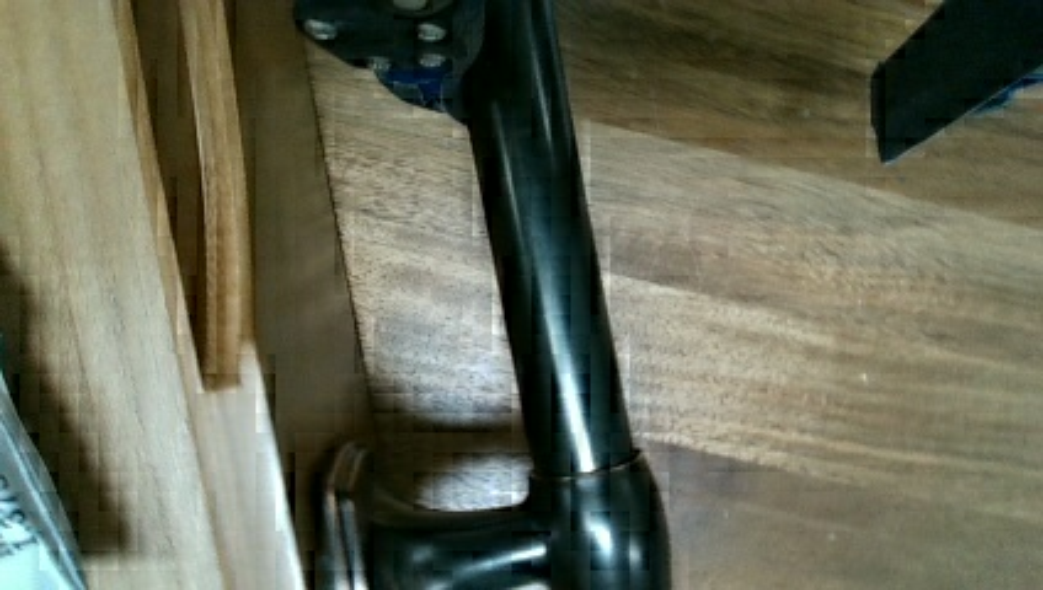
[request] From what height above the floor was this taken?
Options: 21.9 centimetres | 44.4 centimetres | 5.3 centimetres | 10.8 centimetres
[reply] 21.9 centimetres
